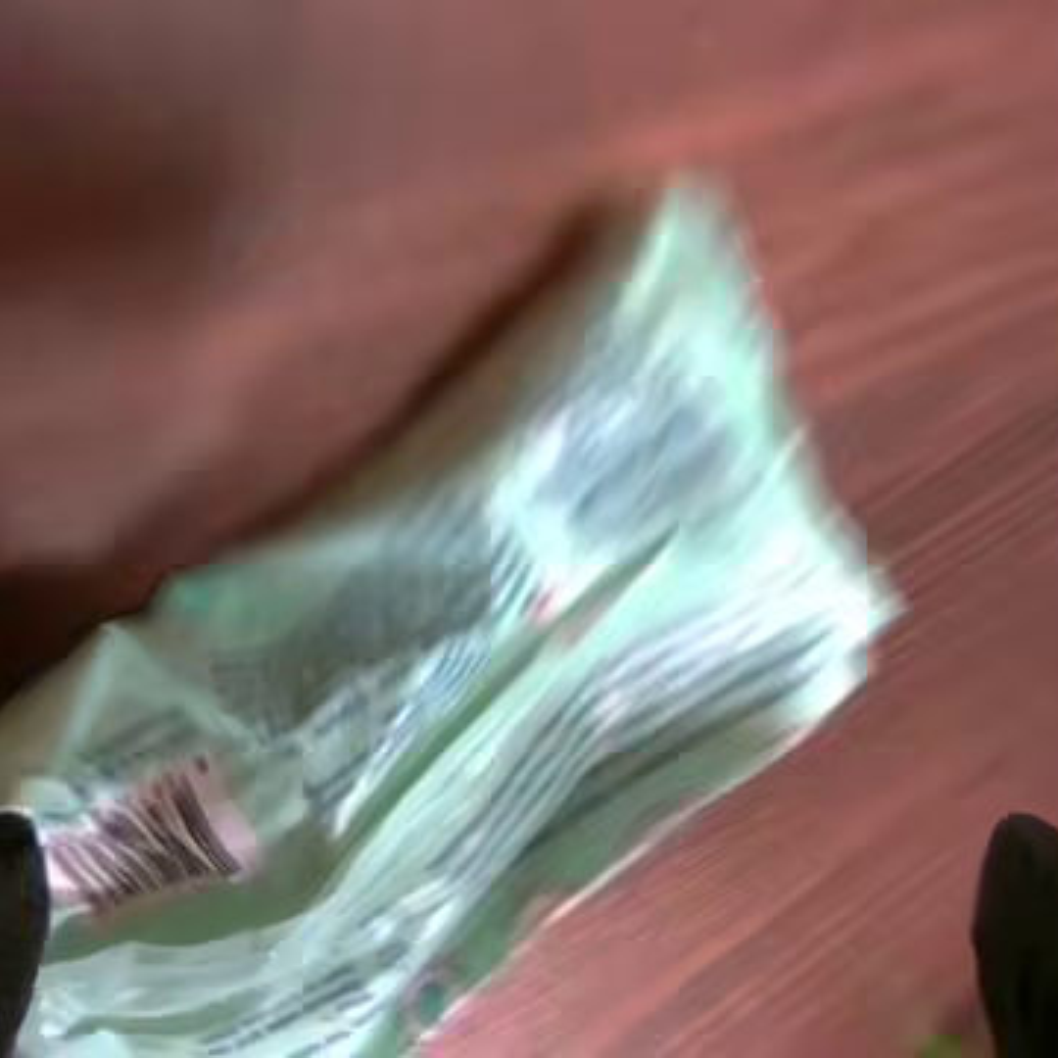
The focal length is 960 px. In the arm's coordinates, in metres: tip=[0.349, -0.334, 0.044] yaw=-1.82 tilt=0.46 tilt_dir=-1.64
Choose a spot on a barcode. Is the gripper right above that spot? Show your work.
Barcode: at (154, 833)
Going straight down, the gripper lands at: (352, 676)
Offset right in the image: about -0.029 m
Offset up in the image: about -0.018 m
Image right, in the arm's axes = (cos(yaw), sin(yaw)) = (cos(-1.82), sin(-1.82)) = (-0.247, -0.969)
Image up, in the arm's axes = (-sin(yaw), cos(yaw)) = (0.969, -0.247)
Move = offset right * image right + offset up * image up = -0.029 * (-0.247, -0.969) + (-0.018) * (0.969, -0.247) = (-0.010, 0.033) m
New position = tip + move = (0.349, -0.334) + (-0.010, 0.033) = (0.339, -0.301) m
Distance to move = sqrt((-0.010)^2 + 0.033^2) = 0.034 m
Lined up (within 0.02 m)? 0.034 >= 0.02, so no
